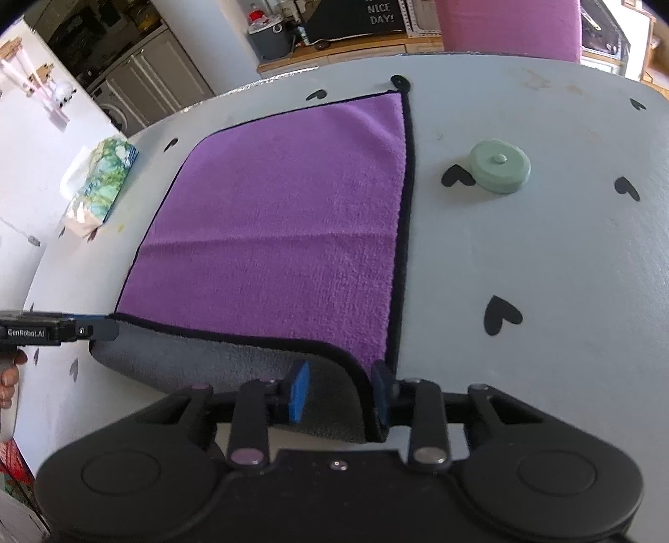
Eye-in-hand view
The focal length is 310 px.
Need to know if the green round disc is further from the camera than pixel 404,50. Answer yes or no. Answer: No
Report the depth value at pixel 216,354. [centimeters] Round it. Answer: 20 cm
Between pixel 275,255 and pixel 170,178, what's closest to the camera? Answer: Pixel 275,255
